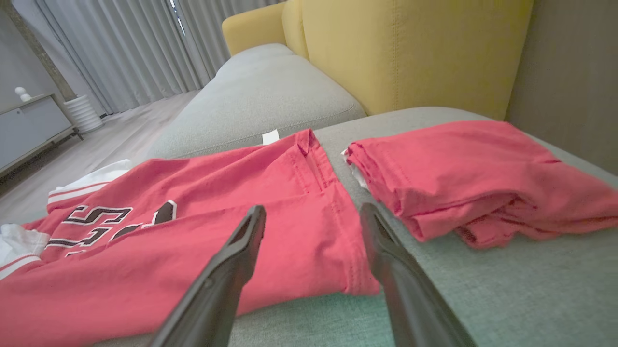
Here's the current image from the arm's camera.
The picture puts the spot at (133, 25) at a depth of 274 cm.
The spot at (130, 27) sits 275 cm from the camera.
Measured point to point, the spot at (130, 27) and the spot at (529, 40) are 386 cm apart.
